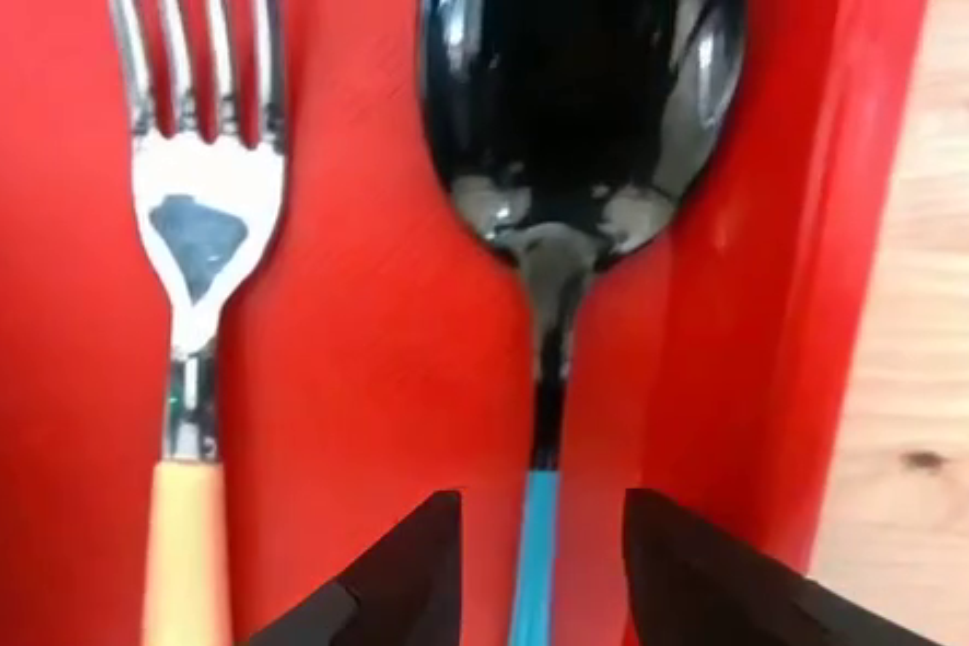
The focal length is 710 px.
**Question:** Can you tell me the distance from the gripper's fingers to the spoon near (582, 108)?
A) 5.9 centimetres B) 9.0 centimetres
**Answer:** A

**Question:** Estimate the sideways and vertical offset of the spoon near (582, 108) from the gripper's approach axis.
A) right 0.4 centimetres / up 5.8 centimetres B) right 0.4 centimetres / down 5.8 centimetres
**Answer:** A

